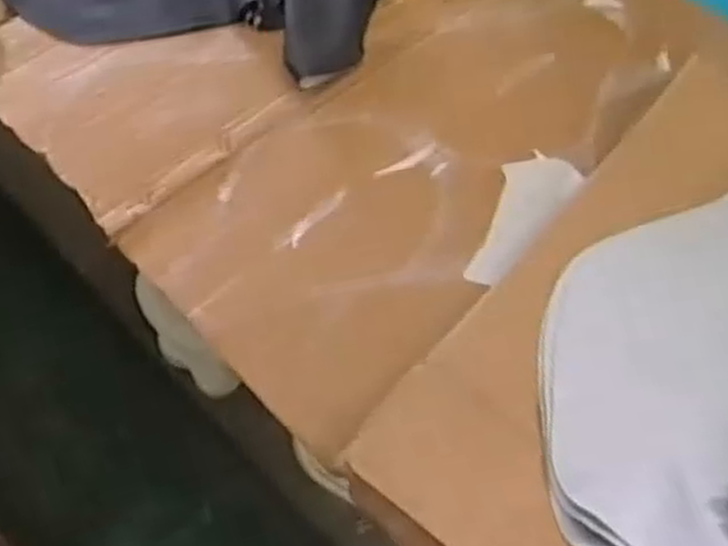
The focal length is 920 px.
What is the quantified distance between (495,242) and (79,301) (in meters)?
0.797

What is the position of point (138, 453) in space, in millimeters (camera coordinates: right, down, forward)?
(-354, 283, 1421)

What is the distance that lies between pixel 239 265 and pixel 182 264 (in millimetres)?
57

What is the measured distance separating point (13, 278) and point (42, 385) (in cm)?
18.1

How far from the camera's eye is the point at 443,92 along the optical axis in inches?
40.17

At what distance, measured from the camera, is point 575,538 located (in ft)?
2.392

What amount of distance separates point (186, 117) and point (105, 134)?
89mm

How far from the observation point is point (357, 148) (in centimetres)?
95.8

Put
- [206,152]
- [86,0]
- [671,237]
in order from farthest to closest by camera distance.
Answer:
[86,0]
[206,152]
[671,237]

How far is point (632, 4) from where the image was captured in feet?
3.524

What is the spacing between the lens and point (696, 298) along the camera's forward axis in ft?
2.714

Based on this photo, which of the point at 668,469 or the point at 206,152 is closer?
the point at 668,469

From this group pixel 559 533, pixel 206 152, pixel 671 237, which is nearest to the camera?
pixel 559 533

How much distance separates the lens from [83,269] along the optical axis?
4.702ft

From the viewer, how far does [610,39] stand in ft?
3.478

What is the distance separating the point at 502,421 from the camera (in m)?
0.771

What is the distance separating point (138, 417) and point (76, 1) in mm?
647

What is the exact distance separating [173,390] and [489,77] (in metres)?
0.705

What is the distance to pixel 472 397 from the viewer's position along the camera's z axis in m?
0.776

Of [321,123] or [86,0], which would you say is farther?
[86,0]

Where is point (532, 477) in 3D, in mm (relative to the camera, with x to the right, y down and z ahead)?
(136, 166, 750)

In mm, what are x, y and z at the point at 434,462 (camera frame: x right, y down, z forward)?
(57, 155, 756)
